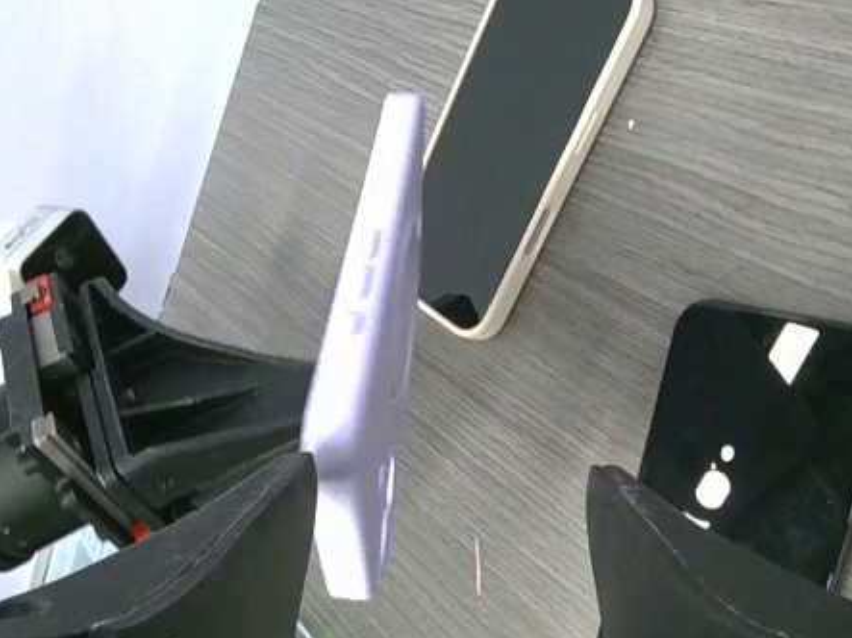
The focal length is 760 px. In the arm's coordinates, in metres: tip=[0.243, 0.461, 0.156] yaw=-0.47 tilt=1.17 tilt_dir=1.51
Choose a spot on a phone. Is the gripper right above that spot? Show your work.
Phone: at (566, 20)
Where the gripper would land: (720, 490)
Error right in the picture ≈ -0.048 m
Error up in the picture ≈ 0.178 m
Picture right, in the arm's axes = (cos(yaw), sin(yaw)) = (cos(-0.47), sin(-0.47)) = (0.892, -0.453)
Picture up, in the arm's axes = (-sin(yaw), cos(yaw)) = (0.453, 0.892)
Move = error right × picture right + error up × picture up = -0.048 × (0.892, -0.453) + 0.178 × (0.453, 0.892) = (0.038, 0.181) m
New position = tip + move = (0.243, 0.461) + (0.038, 0.181) = (0.281, 0.642) m
Length of the move = √(0.038² + 0.181²) = 0.185 m
Lined up (within 0.02 m)? 0.185 ≥ 0.02, so no
